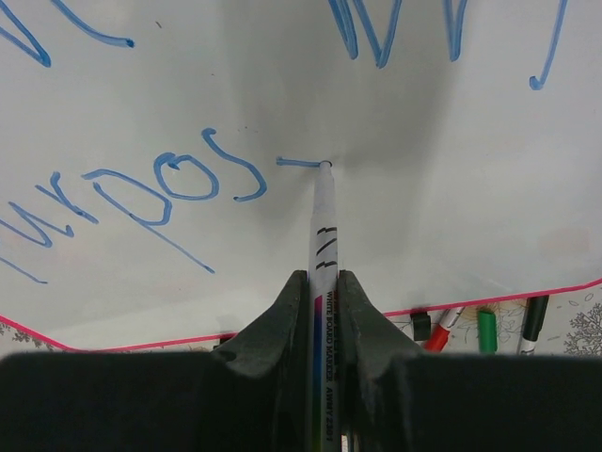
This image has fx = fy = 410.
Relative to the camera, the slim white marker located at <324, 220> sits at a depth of 14.9 cm.
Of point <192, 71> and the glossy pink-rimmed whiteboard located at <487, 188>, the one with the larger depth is the glossy pink-rimmed whiteboard located at <487, 188>.
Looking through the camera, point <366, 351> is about 7.5 cm away.
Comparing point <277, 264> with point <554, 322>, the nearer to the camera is point <277, 264>.
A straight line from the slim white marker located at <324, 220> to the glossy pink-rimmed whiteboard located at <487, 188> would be 8.8 cm long.
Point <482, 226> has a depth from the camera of 21.0 cm.
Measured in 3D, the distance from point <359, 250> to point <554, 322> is 19.5 cm.
